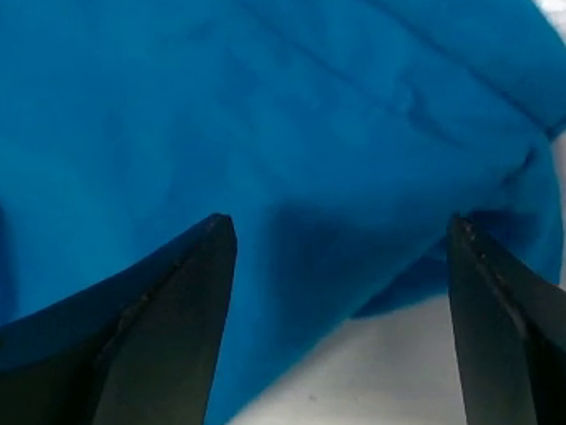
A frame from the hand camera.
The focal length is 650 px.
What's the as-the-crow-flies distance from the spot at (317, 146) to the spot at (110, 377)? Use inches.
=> approximately 3.9 in
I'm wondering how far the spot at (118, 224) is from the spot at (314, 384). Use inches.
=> approximately 3.0 in
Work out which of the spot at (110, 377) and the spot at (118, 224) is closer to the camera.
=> the spot at (110, 377)
